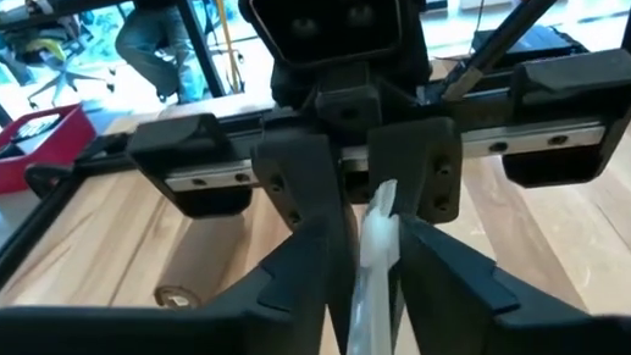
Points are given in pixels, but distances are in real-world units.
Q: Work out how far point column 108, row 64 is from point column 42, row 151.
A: Roughly 125.8 cm in a straight line.
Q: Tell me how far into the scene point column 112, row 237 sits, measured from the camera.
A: Depth: 45.0 cm.
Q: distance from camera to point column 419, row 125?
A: Roughly 12.9 cm from the viewpoint.
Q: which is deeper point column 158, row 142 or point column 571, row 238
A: I think point column 571, row 238.
